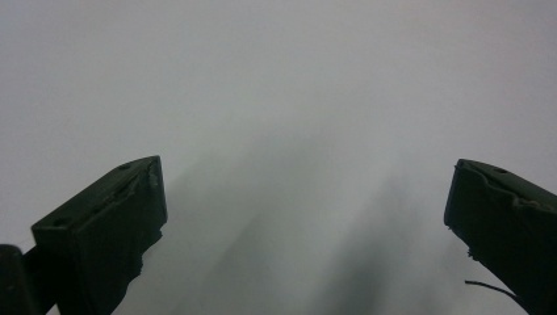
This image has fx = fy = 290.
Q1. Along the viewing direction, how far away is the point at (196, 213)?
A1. 13.1 cm.

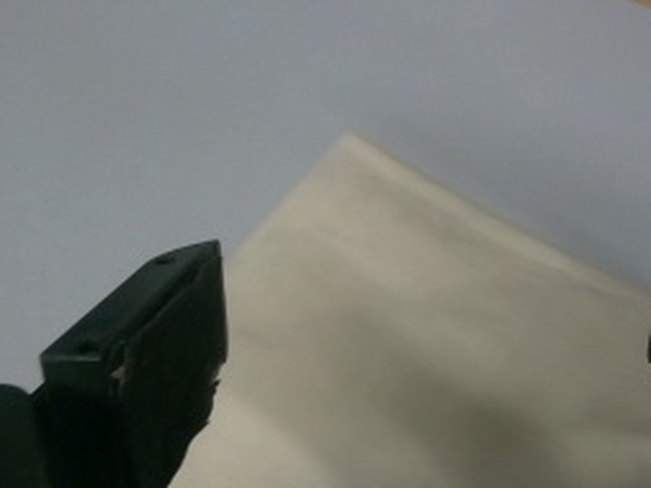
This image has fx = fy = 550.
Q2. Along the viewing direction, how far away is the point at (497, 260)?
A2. 16.6 cm.

